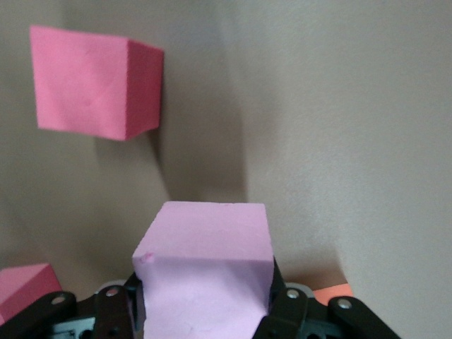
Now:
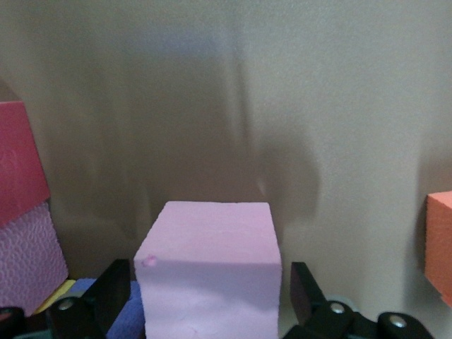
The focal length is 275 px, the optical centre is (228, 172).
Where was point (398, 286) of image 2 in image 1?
out of view
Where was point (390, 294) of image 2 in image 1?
out of view
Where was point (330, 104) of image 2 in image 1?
hidden
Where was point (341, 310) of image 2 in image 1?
on the gripper
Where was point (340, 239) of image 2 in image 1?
hidden
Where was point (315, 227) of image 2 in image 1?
hidden
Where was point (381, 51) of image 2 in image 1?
hidden
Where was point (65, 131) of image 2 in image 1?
[73, 276]
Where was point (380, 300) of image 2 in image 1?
out of view
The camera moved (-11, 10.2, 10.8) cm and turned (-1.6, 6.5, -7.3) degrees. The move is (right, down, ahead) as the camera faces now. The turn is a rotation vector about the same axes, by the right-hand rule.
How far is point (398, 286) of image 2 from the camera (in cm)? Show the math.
Same point in image 1: out of view, so can't triangulate
Estimated depth ≈ 17.9 cm
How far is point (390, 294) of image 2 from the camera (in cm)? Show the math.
Same point in image 1: out of view, so can't triangulate
Estimated depth ≈ 18.2 cm
